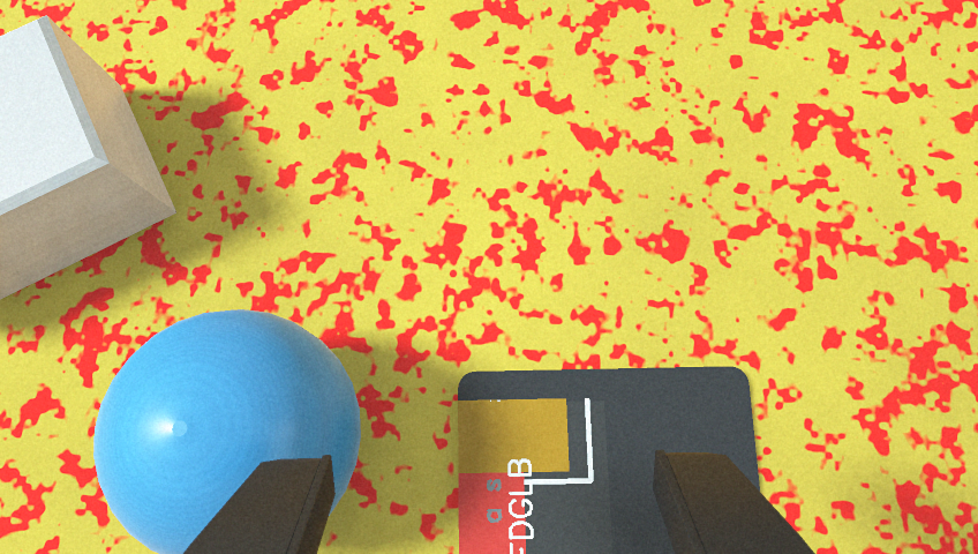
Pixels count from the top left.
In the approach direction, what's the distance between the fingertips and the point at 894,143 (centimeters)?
~7.2cm
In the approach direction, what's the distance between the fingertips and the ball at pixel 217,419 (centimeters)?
~1.1cm
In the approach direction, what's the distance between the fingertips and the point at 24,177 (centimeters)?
~4.4cm
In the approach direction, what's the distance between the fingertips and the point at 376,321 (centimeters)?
~5.5cm
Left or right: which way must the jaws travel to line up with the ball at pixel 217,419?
Left
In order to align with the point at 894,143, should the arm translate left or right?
Right
